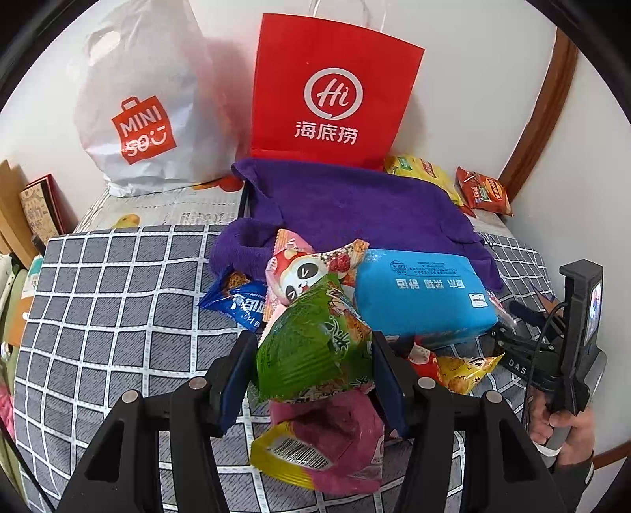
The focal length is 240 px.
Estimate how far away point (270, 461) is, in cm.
10.1
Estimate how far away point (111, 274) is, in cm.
19.8
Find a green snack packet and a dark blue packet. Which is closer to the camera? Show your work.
Green snack packet: at (316, 336), depth ≈ 8.7 cm
Dark blue packet: at (237, 304), depth ≈ 19.8 cm
Depths: 8.7 < 19.8
Closer to the camera: green snack packet
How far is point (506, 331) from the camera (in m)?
0.19
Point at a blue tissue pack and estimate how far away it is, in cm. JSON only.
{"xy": [422, 292], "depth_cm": 18.3}
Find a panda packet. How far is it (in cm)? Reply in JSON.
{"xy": [300, 276], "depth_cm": 16.2}
